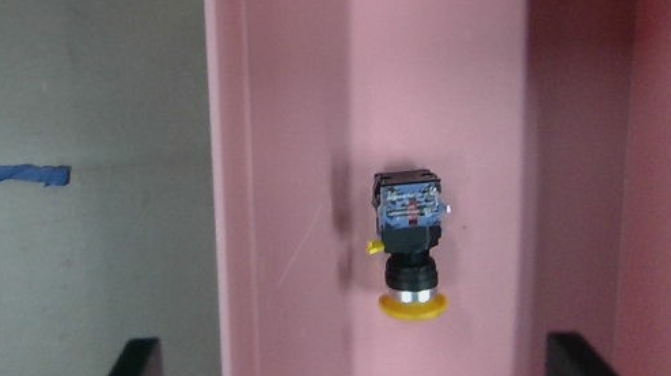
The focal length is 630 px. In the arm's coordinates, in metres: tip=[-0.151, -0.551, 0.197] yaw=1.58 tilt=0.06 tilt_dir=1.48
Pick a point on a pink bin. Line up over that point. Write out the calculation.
Pink bin: at (527, 45)
Where the gripper would land: (307, 188)
Gap right in the picture ≈ 0.124 m
Gap up in the picture ≈ 0.077 m
Picture right, in the arm's axes = (cos(yaw), sin(yaw)) = (cos(1.58), sin(1.58)) = (-0.009, 1.000)
Picture up, in the arm's axes = (-sin(yaw), cos(yaw)) = (-1.000, -0.009)
Move = gap right * picture right + gap up * picture up = 0.124 * (-0.009, 1.000) + 0.077 * (-1.000, -0.009) = (-0.078, 0.123) m
Goal = tip + move = (-0.151, -0.551) + (-0.078, 0.123) = (-0.229, -0.428) m
Distance to move = sqrt((-0.078)^2 + 0.123^2) = 0.146 m
Lined up already (within 0.02 m)? 0.146 >= 0.02, so no
